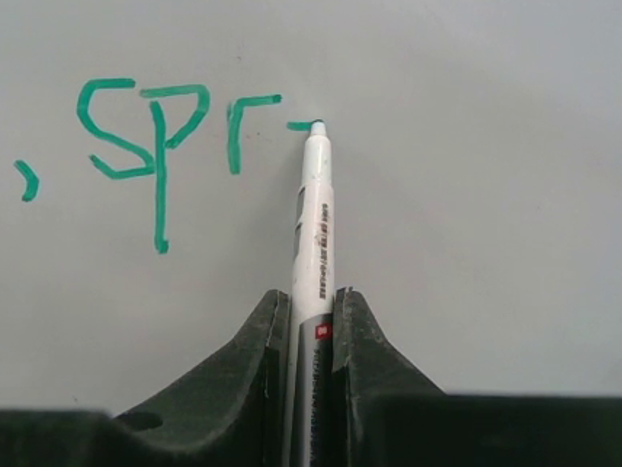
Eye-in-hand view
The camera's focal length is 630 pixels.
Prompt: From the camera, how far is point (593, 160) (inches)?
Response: ~8.1 in

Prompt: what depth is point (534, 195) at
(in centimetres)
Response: ~21.3 cm

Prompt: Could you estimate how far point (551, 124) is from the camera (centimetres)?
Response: ~19.7 cm

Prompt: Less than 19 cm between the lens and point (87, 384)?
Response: no

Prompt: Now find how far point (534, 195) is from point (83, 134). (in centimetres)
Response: ~14.6 cm

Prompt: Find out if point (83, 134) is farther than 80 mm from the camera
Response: yes

